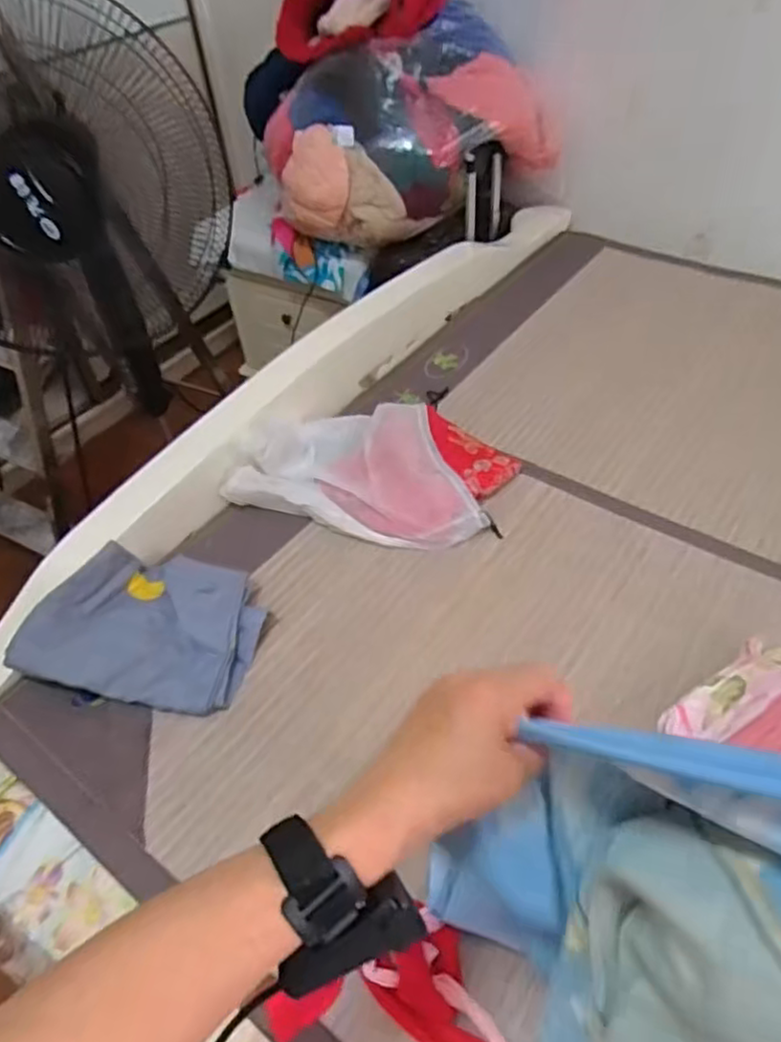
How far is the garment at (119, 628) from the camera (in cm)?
84.5
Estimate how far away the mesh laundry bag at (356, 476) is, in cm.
102.3
